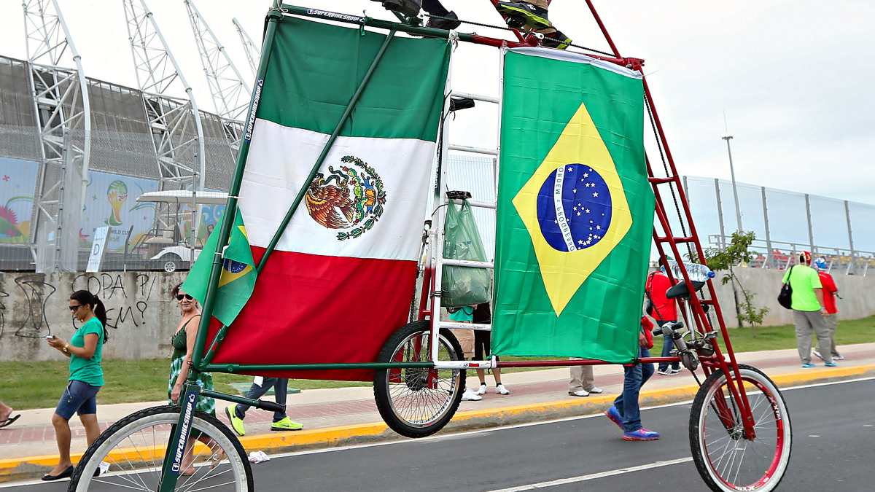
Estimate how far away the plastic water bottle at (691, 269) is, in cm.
543.4
